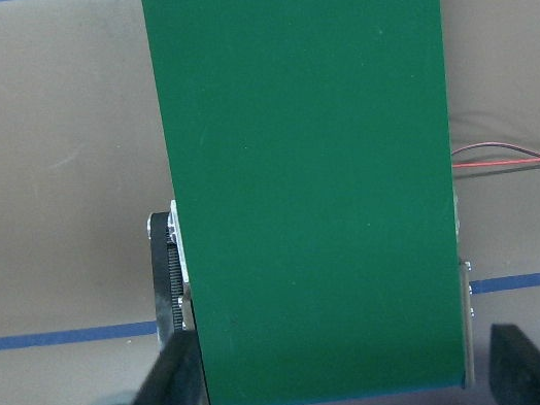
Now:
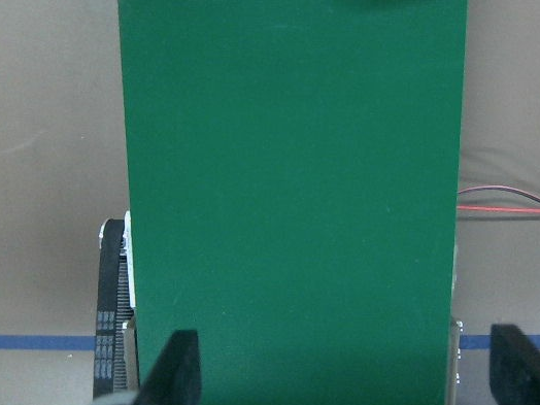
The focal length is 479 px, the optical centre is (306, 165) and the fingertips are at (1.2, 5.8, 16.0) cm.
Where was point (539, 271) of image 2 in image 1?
[535, 215]
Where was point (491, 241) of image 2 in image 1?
[488, 193]
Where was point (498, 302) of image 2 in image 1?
[501, 246]
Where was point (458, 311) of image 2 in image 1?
[465, 254]
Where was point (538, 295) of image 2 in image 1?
[536, 236]
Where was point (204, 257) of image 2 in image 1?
[242, 234]
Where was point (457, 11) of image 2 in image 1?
out of view
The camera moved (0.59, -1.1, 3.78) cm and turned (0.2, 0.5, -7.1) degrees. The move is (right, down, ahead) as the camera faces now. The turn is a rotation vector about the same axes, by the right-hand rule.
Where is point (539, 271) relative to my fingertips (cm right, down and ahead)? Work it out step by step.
Same point in image 1: (535, 215)
Lens distortion: small
Without the rotation = (535, 215) rotated by (-0.2, -0.5, 7.1) degrees = (522, 244)
Disparity in y = 244 - 271 = -27 px
Pixels from centre = 244 - 165 = 79 px
Depth = (focal length * move down - pixels from centre * move ahead) / disparity = (479 * (-1.1) - 79 * 3.78) / (-27) = (-526.9 - 298.62) / (-27) = -825.52 / (-27) = 30.6 cm
Right of the camera = (x - centre x) * depth / focal length = (539 - 306) * 30.6 / 479 = 14.9 cm
Down from the camera = (y - centre y) * depth / focal length = (271 - 165) * 30.6 / 479 = 6.8 cm
From the fingertips = (right, down, depth) - fingertips = (14.9, 6.8, 30.6) - (1.2, 5.8, 16.0) = (13.7, 1.0, 14.6) cm
Would closing now pinch that exact spot? no
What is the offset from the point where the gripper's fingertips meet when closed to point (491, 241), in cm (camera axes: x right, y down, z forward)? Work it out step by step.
Same point in image 1: (488, 193)
Lens distortion: small
Without the rotation = (488, 193) rotated by (-0.2, -0.5, 7.1) degrees = (478, 217)
Disparity in y = 217 - 241 = -24 px
Pixels from centre = 217 - 165 = 52 px
Depth = (focal length * move down - pixels from centre * move ahead) / disparity = (479 * (-1.1) - 52 * 3.78) / (-24) = (-526.9 - 196.56) / (-24) = -723.46 / (-24) = 30.1 cm
Right of the camera = (x - centre x) * depth / focal length = (491 - 306) * 30.1 / 479 = 11.6 cm
Down from the camera = (y - centre y) * depth / focal length = (241 - 165) * 30.1 / 479 = 4.8 cm
From the fingertips = (right, down, depth) - fingertips = (11.6, 4.8, 30.1) - (1.2, 5.8, 16.0) = (10.4, -1.0, 14.1) cm
Would closing now pinch that exact spot? no
